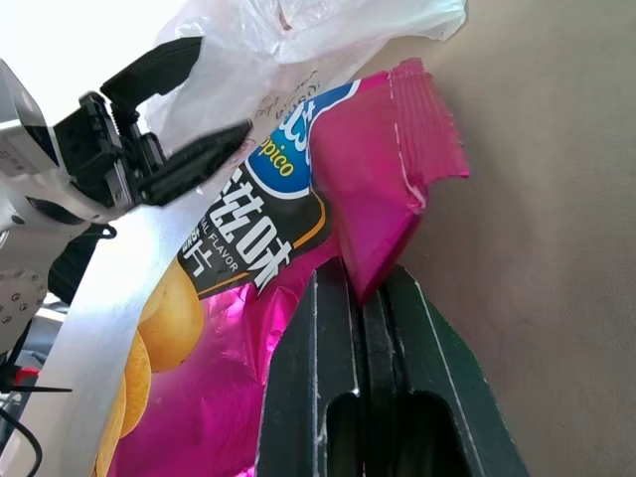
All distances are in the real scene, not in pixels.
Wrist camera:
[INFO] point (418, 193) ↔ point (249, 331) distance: 3 inches
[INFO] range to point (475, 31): 6 inches
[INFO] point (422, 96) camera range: 3 inches
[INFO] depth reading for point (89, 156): 8 inches
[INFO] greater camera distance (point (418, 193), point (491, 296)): point (491, 296)
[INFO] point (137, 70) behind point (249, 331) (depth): 4 inches
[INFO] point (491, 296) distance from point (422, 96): 2 inches
